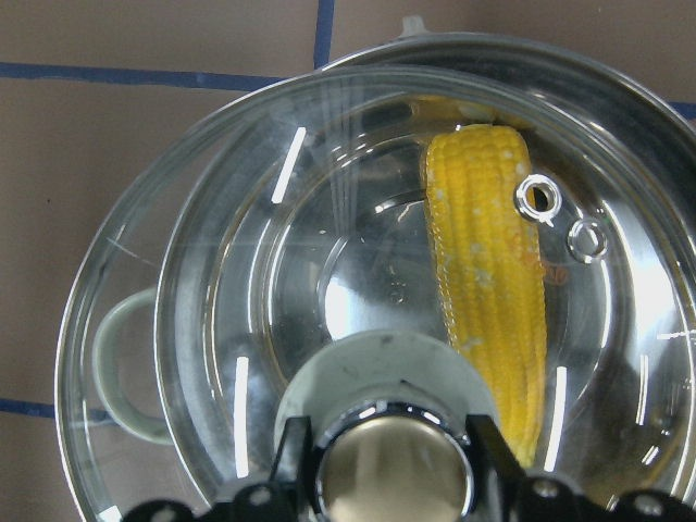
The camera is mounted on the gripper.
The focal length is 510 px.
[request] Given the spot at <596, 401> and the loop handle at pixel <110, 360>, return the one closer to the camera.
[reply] the loop handle at pixel <110, 360>
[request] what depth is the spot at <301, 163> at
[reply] 8.2 inches
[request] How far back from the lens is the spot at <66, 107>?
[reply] 13.4 inches
